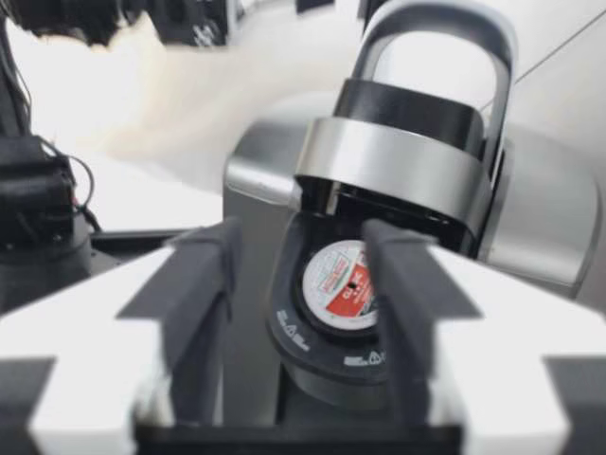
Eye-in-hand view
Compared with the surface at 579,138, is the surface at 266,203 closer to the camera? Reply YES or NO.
YES.
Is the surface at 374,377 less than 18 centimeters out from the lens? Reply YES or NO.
NO.
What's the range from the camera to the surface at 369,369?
30.1 centimeters.
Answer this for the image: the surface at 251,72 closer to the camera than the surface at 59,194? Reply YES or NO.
NO.
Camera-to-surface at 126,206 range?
93.0 centimeters.
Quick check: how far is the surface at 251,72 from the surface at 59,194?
42.1 centimeters.
